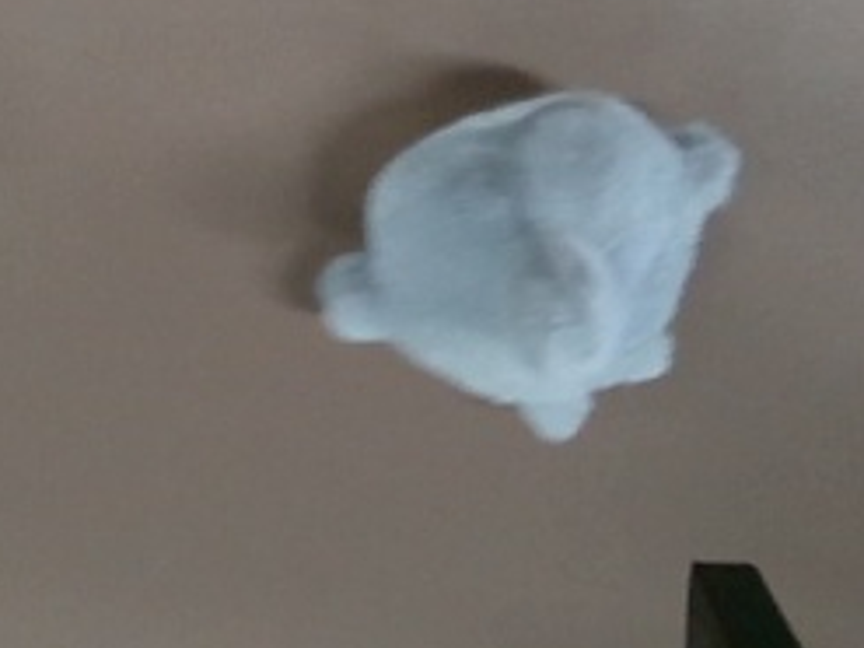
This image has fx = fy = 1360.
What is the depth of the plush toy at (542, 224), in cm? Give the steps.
Physical size ≈ 8.7 cm
Edge pixels: (461, 389), (605, 97)
Size in pixels = √((605 - 461)² + (389 - 97)²) = 326 px
Distance = focal length × physical size / size in pixels = 1360 × 8.7 / 326 = 36.3 cm
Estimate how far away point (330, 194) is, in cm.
39.4
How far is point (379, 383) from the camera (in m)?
0.414
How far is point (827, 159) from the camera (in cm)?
42.4
